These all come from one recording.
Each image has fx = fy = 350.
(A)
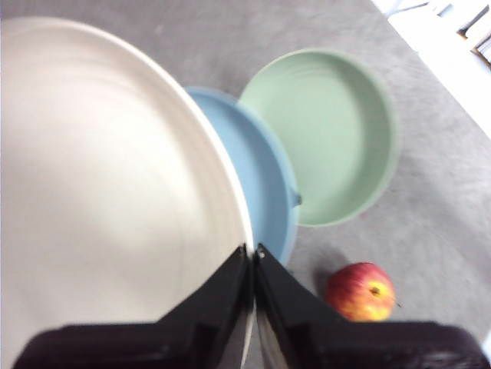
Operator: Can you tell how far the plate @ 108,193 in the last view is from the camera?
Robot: Around 0.166 meters
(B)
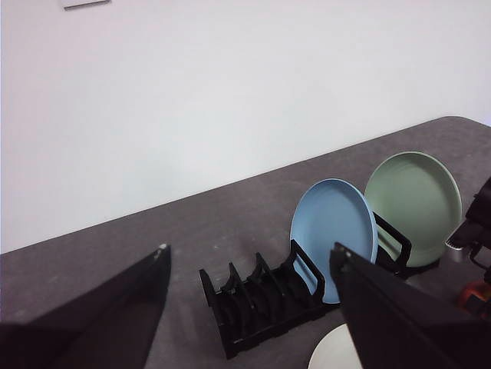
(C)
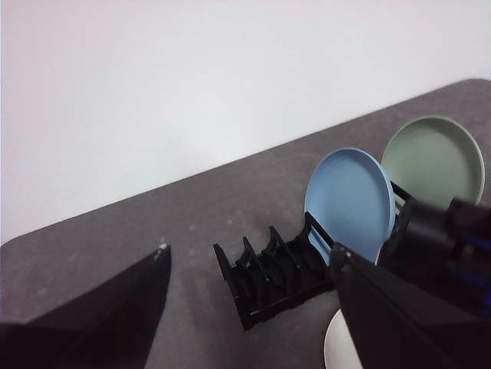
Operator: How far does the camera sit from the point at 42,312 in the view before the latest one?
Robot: Around 0.648 meters
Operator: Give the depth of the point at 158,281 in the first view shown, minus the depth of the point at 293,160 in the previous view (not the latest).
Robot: -0.829 meters
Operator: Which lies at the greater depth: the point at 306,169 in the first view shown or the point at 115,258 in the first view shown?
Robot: The point at 306,169 in the first view shown
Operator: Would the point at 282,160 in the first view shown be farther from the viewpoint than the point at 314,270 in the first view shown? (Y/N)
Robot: N
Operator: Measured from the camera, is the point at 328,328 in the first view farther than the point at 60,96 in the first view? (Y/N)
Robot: N
